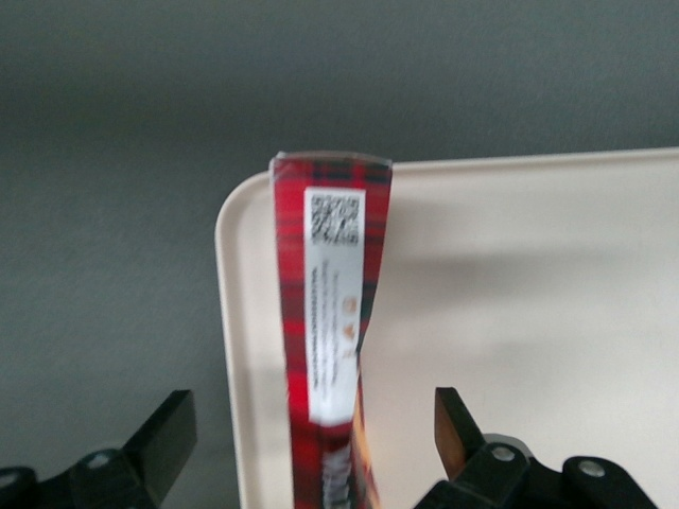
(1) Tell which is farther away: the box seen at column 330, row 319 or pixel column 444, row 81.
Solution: pixel column 444, row 81
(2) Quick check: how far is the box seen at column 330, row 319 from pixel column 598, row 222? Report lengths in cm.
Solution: 21 cm or so.
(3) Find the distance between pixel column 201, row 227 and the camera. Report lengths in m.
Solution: Roughly 0.23 m.
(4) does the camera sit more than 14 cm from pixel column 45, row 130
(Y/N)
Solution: Y
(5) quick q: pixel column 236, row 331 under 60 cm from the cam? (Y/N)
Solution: Y
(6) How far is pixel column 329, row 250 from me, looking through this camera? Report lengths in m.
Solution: 0.13 m from the camera.
